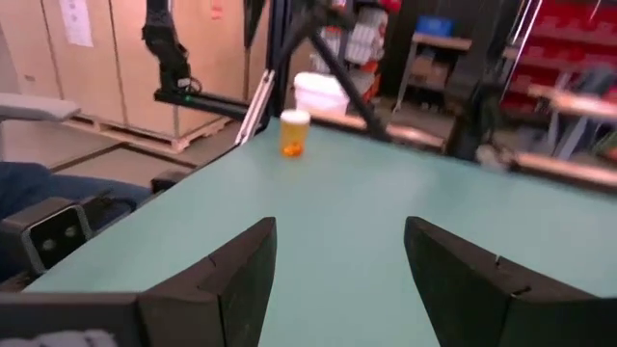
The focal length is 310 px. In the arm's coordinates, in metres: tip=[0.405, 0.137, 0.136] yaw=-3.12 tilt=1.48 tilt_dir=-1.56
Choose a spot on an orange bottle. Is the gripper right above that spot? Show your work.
Orange bottle: pixel (294, 132)
Where the gripper would land: below the picture
Error right in the picture: about -0.026 m
Error up in the picture: about 0.373 m
Picture right, in the arm's axes = (cos(yaw), sin(yaw)) = (cos(-3.12), sin(-3.12)) = (-1.000, -0.022)
Picture up, in the arm's axes = (-sin(yaw), cos(yaw)) = (0.022, -1.000)
Move = error right * picture right + error up * picture up = -0.026 * (-1.000, -0.022) + 0.373 * (0.022, -1.000) = (0.034, -0.372) m
Target = tip + move = (0.405, 0.137) + (0.034, -0.372) = (0.439, -0.235) m
Distance to move = sqrt(0.034^2 + (-0.372)^2) = 0.374 m
Lined up (within 0.02 m)? 0.374 >= 0.02, so no
